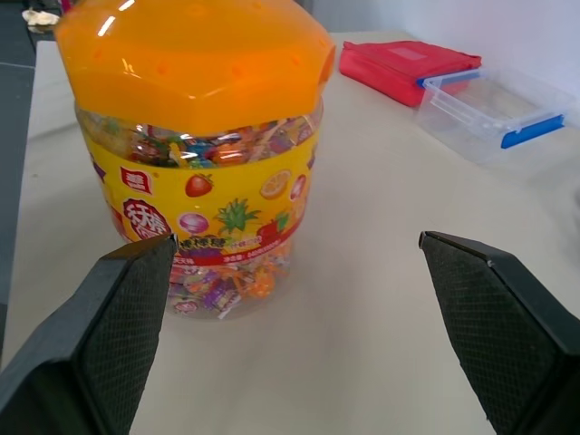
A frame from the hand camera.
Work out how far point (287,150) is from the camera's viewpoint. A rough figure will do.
From the lens, point (287,150) is about 0.17 m away.
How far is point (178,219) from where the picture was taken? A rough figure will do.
The camera sees point (178,219) at a depth of 0.18 m.
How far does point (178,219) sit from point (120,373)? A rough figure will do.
The 3D distance between point (120,373) and point (178,219) comes to 0.12 m.
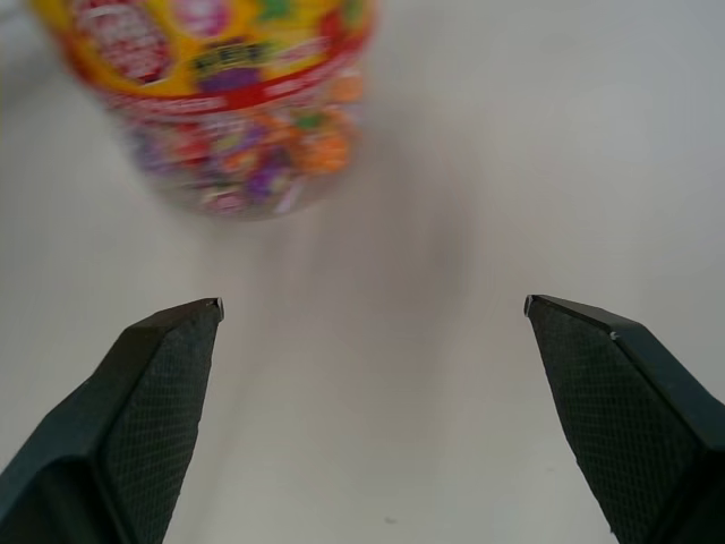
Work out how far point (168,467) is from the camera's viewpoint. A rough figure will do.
From the lens, point (168,467) is about 0.07 m away.
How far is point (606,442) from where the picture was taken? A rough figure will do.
The camera sees point (606,442) at a depth of 0.07 m.
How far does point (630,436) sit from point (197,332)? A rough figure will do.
The 3D distance between point (197,332) and point (630,436) comes to 0.08 m.
